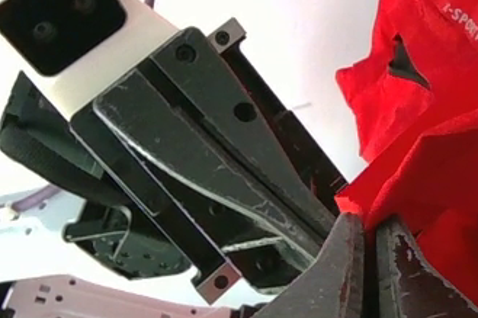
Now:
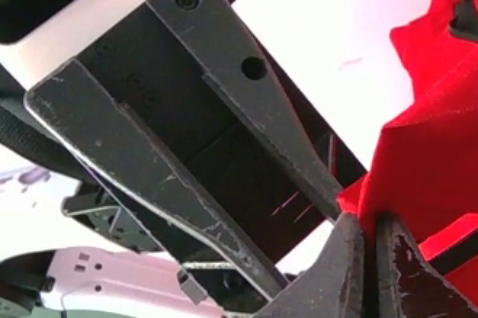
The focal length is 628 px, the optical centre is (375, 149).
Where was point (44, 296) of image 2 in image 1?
out of view
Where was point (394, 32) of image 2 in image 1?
[339, 74]
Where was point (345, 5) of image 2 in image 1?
[293, 53]
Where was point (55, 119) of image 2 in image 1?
moved
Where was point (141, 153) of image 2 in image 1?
moved
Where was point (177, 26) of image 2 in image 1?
moved
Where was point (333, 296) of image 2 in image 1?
on the gripper
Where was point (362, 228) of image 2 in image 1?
on the gripper
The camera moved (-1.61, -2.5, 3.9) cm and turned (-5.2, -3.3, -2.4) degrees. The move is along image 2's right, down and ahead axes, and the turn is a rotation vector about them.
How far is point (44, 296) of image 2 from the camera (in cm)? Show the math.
In image 1: out of view, so can't triangulate
Depth: about 51.0 cm
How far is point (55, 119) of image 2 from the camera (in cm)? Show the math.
In image 1: it moved, so can't triangulate
Depth: about 19.4 cm
